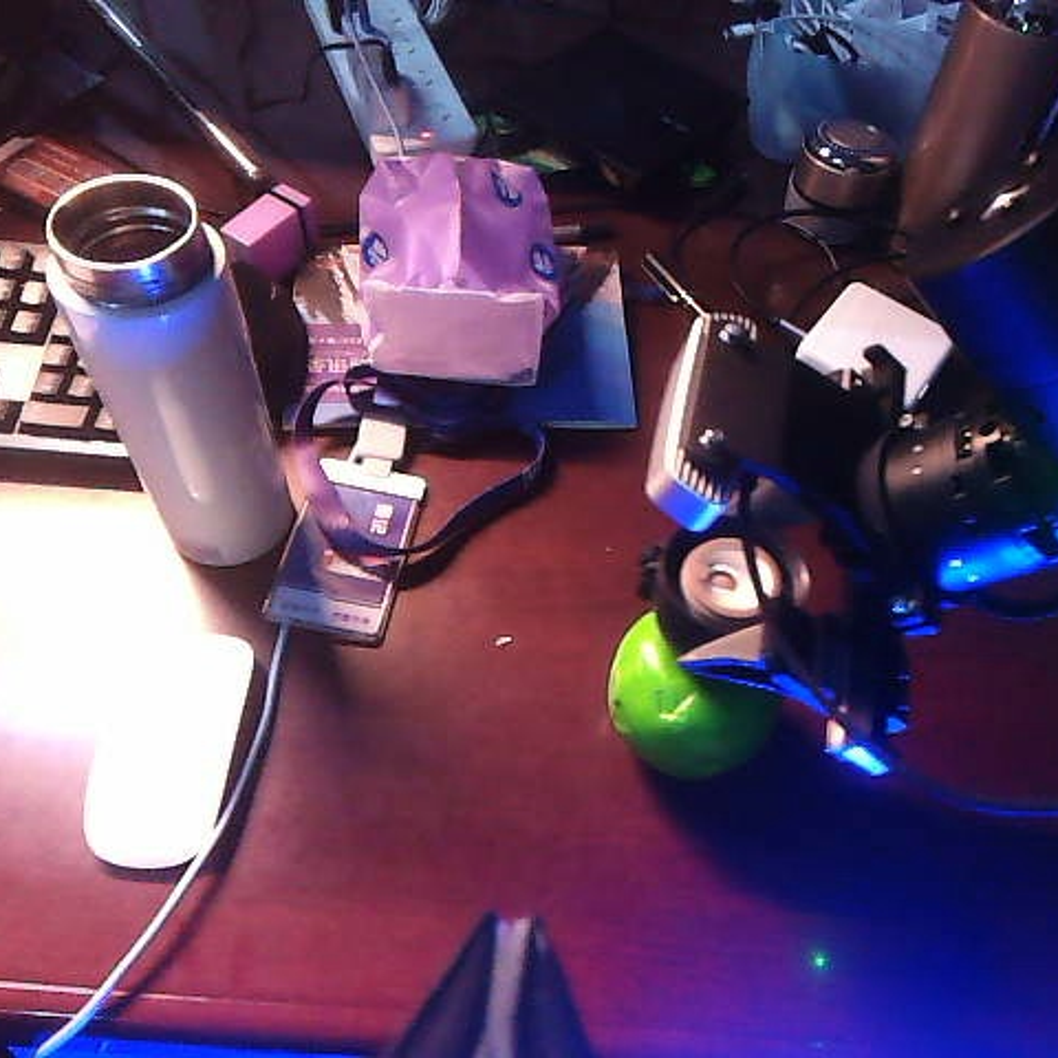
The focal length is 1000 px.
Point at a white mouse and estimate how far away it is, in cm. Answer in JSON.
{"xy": [170, 726], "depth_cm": 46.6}
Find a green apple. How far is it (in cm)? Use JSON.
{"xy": [688, 726], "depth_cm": 43.5}
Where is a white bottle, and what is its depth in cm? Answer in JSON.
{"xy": [139, 274], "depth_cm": 38.0}
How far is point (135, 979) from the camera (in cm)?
41.5
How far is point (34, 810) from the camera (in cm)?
45.0
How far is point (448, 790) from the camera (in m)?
0.473
